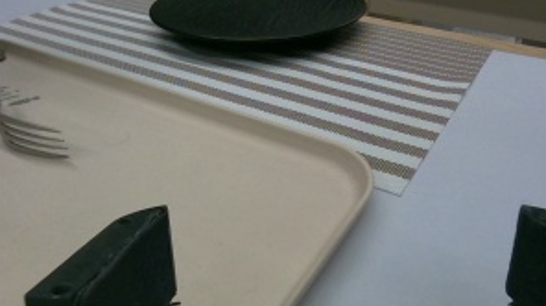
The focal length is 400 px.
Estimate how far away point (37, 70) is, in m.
0.32
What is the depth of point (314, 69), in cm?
32.5
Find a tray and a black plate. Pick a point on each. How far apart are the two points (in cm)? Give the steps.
Tray: pixel (264, 188), depth ≈ 20.6 cm
Black plate: pixel (248, 10), depth ≈ 41.2 cm
Difference across the image ≈ 19.4 cm
Depth difference = 41.2 − 20.6 = 20.6 cm
Straight-line distance = √(difference across the image² + depth difference²) = √(19.4² + 20.6²) = 28.3 cm
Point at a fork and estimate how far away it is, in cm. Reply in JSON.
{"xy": [24, 139], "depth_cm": 24.0}
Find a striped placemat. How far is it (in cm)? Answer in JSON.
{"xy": [367, 91], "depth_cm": 29.7}
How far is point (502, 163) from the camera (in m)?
0.23
